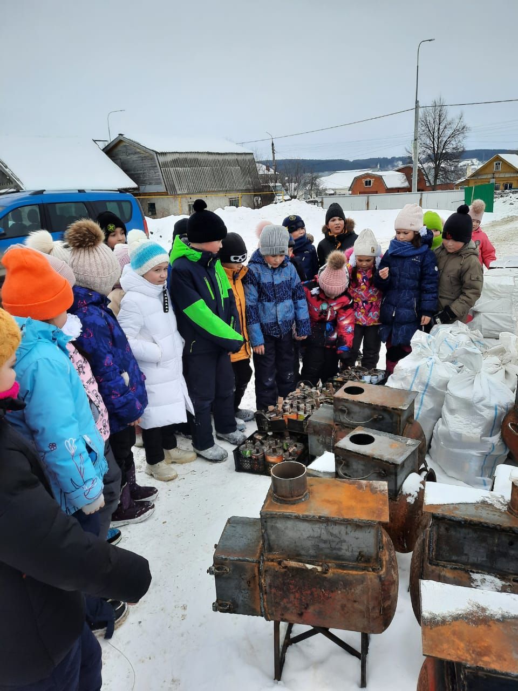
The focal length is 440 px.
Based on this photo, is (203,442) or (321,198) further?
(321,198)

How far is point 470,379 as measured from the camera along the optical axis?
10.6 feet

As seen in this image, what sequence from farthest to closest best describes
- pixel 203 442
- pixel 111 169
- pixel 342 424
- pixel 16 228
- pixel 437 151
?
pixel 437 151, pixel 111 169, pixel 16 228, pixel 203 442, pixel 342 424

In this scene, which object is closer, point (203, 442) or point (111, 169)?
point (203, 442)

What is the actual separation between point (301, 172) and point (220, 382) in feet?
166

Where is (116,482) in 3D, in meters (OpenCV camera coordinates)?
(-0.81, 0.78, 2.49)

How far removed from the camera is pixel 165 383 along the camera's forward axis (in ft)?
11.0

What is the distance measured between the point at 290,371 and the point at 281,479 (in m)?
2.78

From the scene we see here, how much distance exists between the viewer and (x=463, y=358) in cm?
350

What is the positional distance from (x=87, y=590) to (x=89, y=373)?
4.16 feet

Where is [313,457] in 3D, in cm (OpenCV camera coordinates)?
(42, 86, 336)

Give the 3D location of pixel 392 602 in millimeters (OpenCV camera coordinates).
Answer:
(525, 1011, 1723)

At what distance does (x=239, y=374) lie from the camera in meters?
4.33

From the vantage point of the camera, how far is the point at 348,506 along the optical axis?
1.71 m

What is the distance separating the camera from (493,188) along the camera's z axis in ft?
80.3

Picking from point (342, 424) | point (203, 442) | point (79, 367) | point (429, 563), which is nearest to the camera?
point (429, 563)

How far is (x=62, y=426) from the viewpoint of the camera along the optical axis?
5.70 feet

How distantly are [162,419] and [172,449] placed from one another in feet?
1.87

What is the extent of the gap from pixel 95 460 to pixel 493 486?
196 cm

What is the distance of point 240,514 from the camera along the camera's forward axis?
119 inches

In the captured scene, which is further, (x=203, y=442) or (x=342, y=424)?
(x=203, y=442)

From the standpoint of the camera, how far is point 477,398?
3.10m

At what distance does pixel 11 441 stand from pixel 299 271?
3945mm
